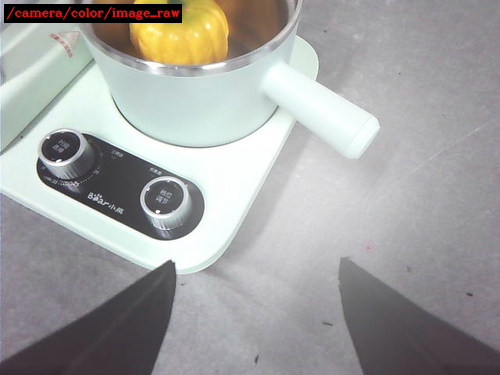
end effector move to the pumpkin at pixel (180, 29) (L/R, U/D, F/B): 0.060 meters left / 0.086 meters up / 0.197 meters forward
